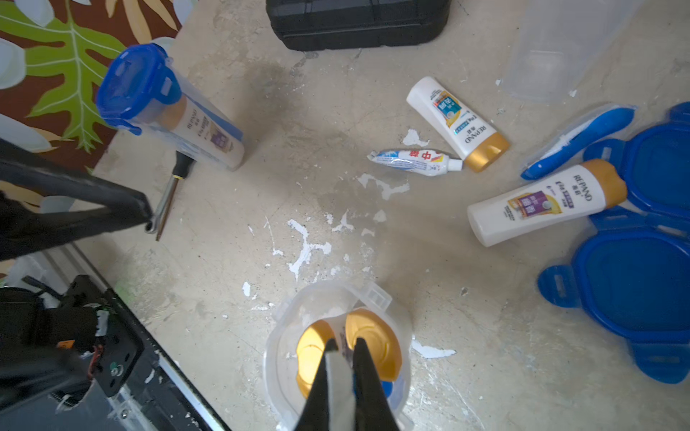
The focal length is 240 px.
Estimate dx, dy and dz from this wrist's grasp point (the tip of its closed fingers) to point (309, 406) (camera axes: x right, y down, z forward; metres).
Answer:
(-0.009, -0.004, -0.031)

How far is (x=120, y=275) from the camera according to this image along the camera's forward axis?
0.390 metres

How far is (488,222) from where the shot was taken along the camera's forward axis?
0.731 ft

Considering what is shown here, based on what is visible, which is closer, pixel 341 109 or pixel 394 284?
pixel 394 284

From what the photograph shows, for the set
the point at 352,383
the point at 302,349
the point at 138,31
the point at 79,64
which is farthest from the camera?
the point at 138,31

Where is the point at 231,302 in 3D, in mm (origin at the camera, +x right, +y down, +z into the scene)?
(-146, 106, 316)

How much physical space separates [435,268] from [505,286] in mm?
63

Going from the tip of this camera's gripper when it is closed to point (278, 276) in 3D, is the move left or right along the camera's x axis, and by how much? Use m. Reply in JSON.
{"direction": "left", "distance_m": 0.081}

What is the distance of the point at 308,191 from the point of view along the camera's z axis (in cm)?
32.0

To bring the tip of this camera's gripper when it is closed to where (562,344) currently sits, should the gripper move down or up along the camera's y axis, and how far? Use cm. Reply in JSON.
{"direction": "down", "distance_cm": 5.3}

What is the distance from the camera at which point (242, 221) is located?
1.120 feet

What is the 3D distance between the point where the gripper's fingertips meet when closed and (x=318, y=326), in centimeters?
6.3

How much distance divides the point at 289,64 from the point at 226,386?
17.07 inches

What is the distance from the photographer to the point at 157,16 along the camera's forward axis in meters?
0.528

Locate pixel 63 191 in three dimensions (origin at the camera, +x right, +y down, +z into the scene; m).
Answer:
(-0.114, -0.009, 0.098)

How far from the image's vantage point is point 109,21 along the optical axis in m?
0.469

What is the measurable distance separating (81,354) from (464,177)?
0.547 m

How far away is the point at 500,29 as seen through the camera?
0.969ft

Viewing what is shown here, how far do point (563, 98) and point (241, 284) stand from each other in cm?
42.0

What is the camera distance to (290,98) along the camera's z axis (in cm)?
37.1

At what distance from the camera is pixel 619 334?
7.54 inches

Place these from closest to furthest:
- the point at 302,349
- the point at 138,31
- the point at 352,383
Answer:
the point at 352,383, the point at 302,349, the point at 138,31

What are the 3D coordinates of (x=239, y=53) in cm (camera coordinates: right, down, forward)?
(-18.6, -27.1, 43.6)

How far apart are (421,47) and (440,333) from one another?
12.82 inches

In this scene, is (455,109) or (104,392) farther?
(104,392)

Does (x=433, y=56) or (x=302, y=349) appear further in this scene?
(x=433, y=56)

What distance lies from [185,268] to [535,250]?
16.95 inches
